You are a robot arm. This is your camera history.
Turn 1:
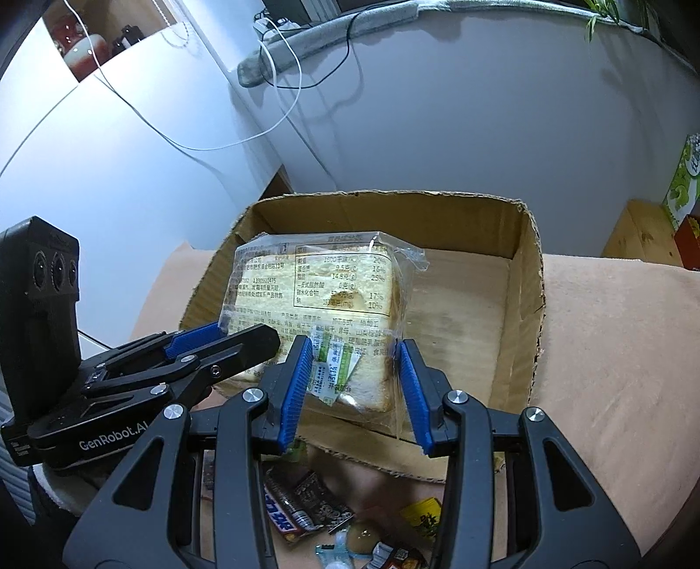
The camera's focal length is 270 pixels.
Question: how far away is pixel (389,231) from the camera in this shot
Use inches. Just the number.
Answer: 9.0

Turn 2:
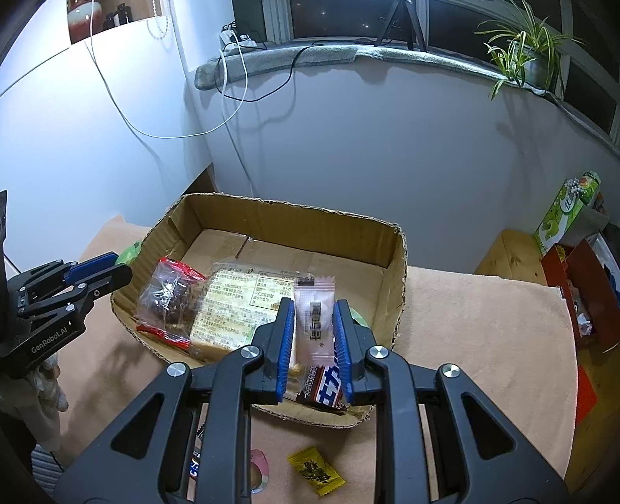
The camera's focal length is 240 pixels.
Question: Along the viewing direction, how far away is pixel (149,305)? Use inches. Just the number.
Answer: 7.0

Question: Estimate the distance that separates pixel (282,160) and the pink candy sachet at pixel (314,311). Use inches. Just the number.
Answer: 23.7

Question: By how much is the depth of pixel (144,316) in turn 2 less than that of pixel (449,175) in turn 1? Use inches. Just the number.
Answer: 15.9

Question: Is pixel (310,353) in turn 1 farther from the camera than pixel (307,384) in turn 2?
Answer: No.

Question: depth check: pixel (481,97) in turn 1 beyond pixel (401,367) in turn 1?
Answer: Yes.

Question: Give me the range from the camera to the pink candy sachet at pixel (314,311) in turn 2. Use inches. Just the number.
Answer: 4.6

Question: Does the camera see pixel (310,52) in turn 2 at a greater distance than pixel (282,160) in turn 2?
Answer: No.

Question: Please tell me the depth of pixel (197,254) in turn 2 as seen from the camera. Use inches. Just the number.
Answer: 11.0

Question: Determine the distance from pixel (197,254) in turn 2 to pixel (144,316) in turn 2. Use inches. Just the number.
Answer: 4.6

